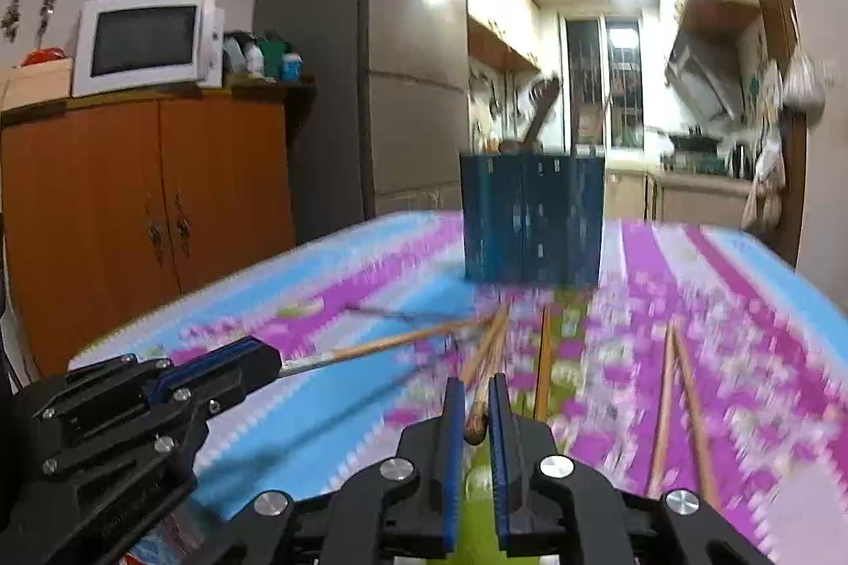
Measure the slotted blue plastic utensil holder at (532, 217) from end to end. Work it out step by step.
Real span ≈ 14.5 cm
Opposite edges: (462, 214), (603, 221)
Span in the image = sqrt((603 - 462)^2 + (221 - 214)^2) = 141 px
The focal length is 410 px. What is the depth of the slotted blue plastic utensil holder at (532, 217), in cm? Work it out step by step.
Distance from the camera = focal length * real span / span in the image = 410 * 14.5 / 141 = 42.2 cm
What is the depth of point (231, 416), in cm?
21.4
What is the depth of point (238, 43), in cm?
88.0
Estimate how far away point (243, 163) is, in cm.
89.6
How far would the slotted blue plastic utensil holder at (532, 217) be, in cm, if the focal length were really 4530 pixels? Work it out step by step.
Distance from the camera = focal length * real span / span in the image = 4530 * 14.5 / 141 = 465.9 cm
